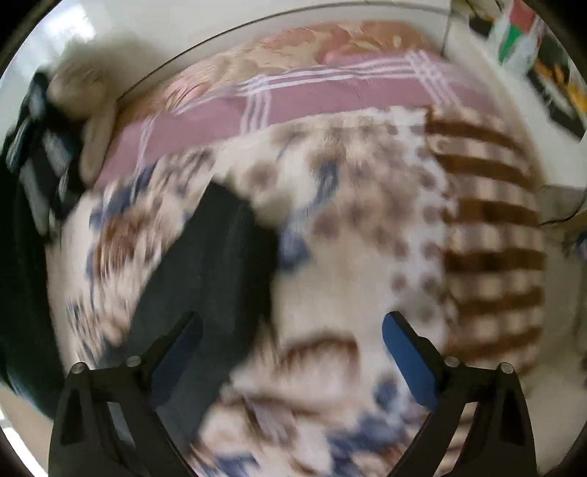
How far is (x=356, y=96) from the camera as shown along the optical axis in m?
0.182

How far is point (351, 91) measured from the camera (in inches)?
7.27

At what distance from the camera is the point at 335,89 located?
0.189m

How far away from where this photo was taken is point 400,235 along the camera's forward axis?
143 mm

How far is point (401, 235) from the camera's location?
5.62 inches
